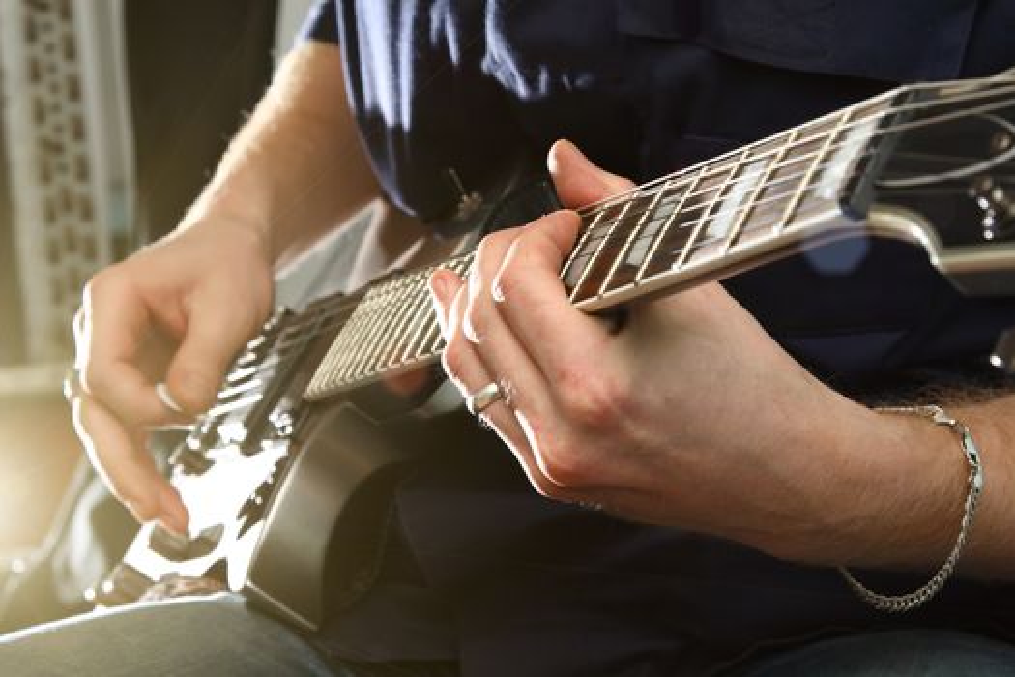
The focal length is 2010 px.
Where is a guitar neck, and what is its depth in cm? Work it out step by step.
Pixel: (640, 240)
Opposite edges: (310, 385), (890, 101)
Size in pixels = sqrt((890 - 310)^2 + (385 - 101)^2) = 646 px
True size: about 36.0 cm
Distance from the camera = focal length * true size / size in pixels = 2010 * 36.0 / 646 = 112.0 cm
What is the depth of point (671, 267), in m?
1.09
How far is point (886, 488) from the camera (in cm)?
121.1
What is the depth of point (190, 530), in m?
1.62
